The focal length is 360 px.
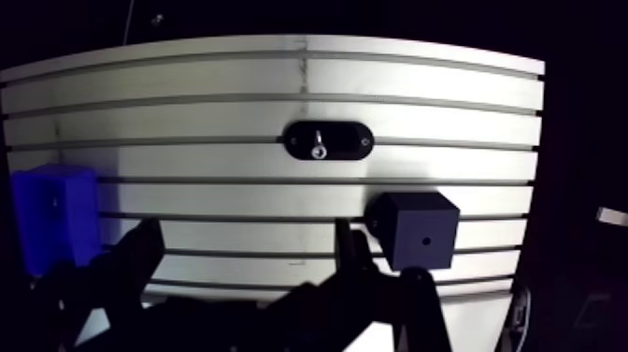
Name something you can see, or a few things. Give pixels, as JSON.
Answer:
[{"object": "black oval plate", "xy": [328, 140]}]

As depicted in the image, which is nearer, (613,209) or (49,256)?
(49,256)

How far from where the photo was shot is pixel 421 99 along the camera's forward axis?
41.7 cm

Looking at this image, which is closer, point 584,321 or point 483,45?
point 483,45

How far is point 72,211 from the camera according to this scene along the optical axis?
364 millimetres

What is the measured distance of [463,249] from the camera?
18.62 inches

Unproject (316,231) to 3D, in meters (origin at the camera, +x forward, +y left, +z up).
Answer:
(0.453, -0.008, -0.058)

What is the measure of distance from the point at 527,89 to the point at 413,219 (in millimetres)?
249

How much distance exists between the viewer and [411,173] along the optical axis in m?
0.436

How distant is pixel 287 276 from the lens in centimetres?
46.9

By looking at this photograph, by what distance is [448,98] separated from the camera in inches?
16.18

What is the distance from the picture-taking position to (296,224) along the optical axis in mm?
450

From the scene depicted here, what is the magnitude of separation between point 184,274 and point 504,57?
0.522 m

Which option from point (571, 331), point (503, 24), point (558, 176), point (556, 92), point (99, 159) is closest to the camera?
point (99, 159)

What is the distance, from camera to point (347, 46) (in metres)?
0.393

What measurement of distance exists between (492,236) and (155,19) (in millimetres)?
1372

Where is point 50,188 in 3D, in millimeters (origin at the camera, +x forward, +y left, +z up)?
(415, 372, -4)

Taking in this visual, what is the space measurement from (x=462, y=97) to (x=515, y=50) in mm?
1226
